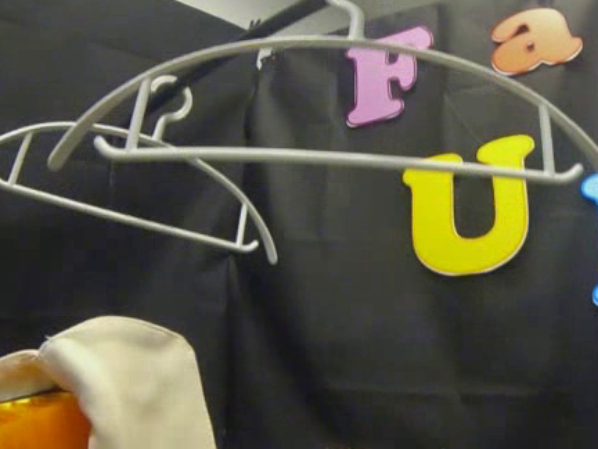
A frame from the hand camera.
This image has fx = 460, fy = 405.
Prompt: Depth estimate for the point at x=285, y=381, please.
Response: 987 millimeters.

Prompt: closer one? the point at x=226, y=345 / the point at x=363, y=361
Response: The point at x=363, y=361.

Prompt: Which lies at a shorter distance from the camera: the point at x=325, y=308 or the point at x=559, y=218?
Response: The point at x=559, y=218.

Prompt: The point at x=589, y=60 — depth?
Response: 756 millimeters.

